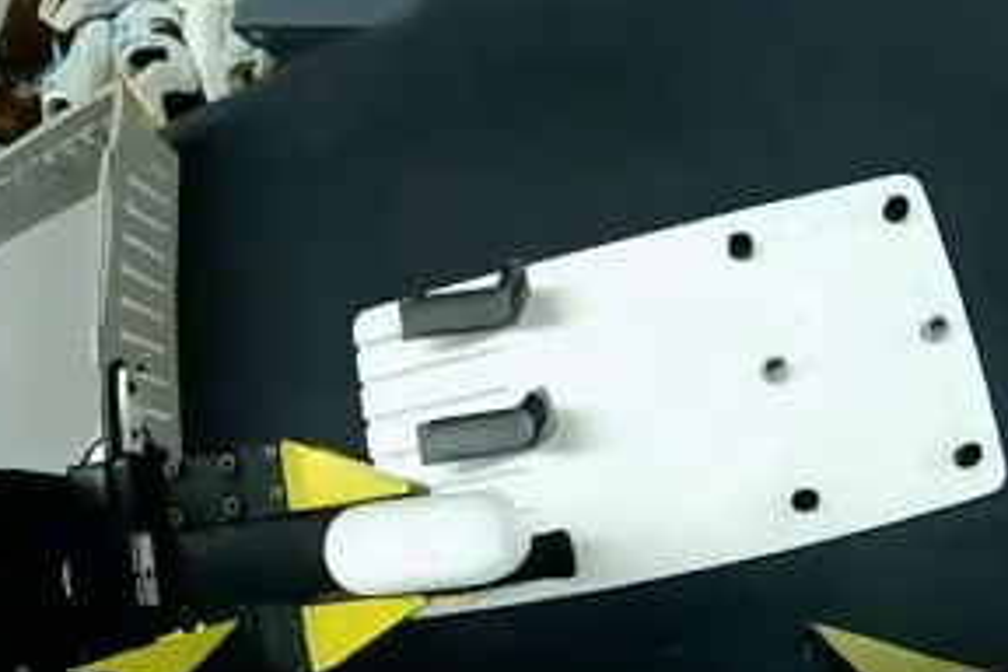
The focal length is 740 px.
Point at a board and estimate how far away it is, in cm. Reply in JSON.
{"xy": [705, 383], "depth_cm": 33.0}
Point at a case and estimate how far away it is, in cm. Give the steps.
Position in the image: (435, 547)
Edges: (421, 499), (432, 593)
Size in the image = √((432 - 421)² + (593 - 499)²) = 95 px
Actual size ≈ 2.3 cm
Depth = focal length × actual size / size in the image = 740 × 2.3 / 95 = 17.9 cm
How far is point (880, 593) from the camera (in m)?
0.298
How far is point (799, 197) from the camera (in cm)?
33.5
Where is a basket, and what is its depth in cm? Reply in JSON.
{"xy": [43, 288], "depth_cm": 47.6}
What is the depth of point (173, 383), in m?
0.413
